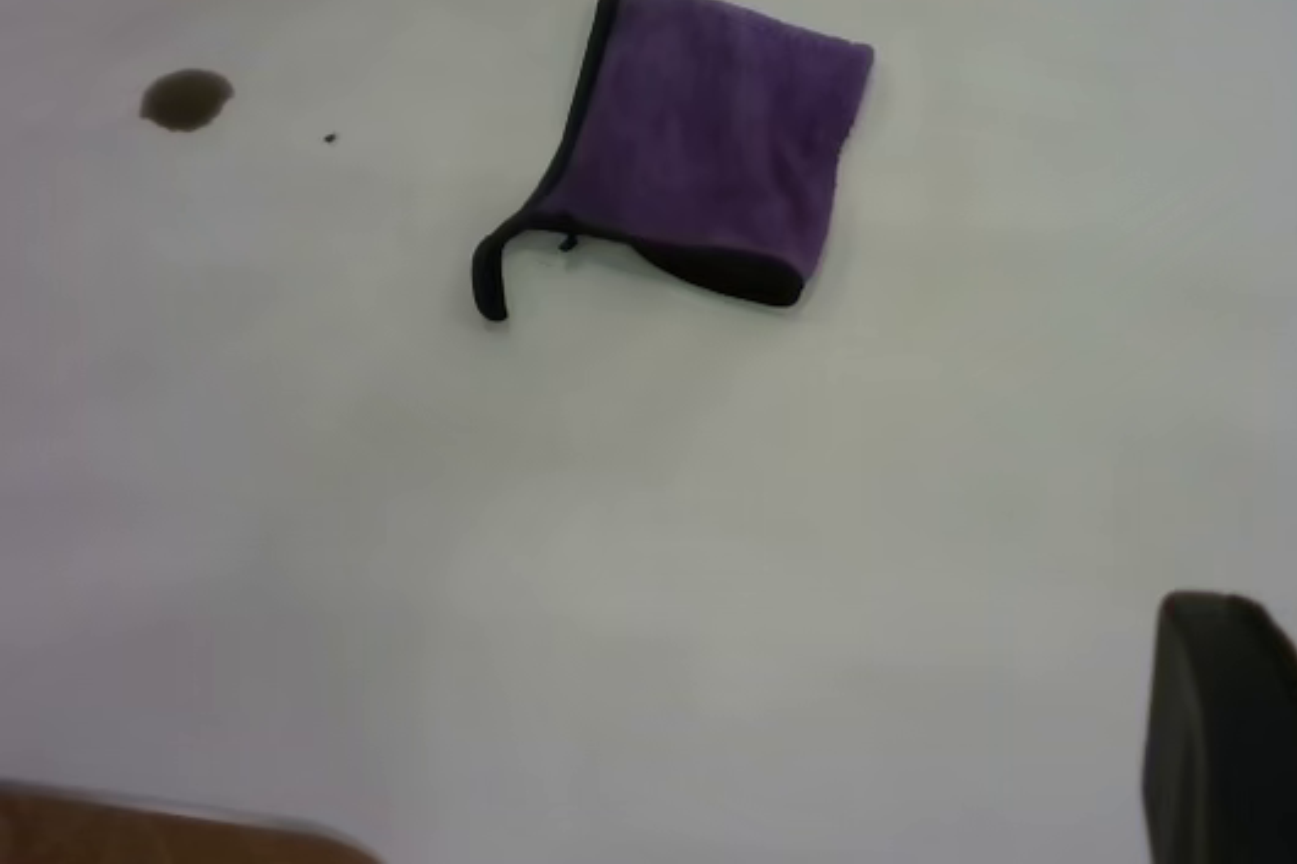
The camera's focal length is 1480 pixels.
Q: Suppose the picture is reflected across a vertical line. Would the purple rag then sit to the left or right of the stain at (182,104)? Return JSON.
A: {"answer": "left"}
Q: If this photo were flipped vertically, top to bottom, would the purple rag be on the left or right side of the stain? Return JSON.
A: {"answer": "right"}
